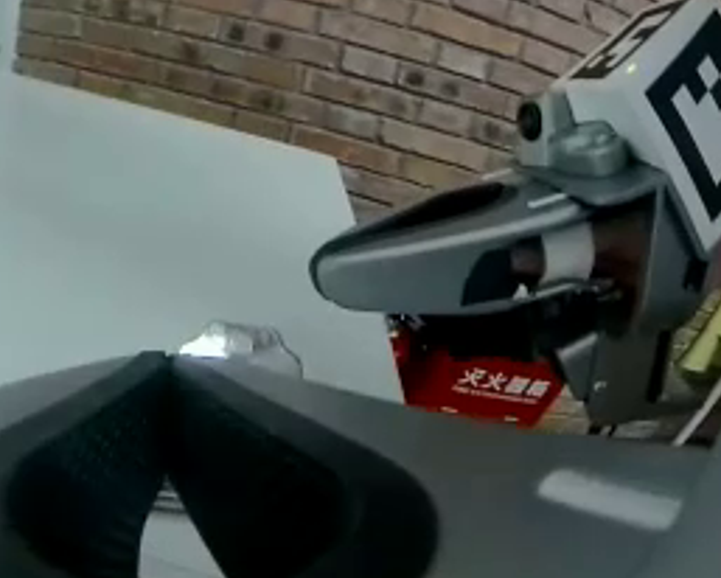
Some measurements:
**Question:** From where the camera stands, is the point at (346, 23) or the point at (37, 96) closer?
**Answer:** The point at (37, 96)

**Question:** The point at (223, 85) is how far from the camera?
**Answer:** 73.7 centimeters

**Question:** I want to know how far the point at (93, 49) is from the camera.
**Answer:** 63.4 centimeters

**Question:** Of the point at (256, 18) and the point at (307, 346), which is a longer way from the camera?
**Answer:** The point at (256, 18)

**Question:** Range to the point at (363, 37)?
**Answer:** 74.1 centimeters

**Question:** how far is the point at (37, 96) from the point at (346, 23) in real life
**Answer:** 58.1 centimeters

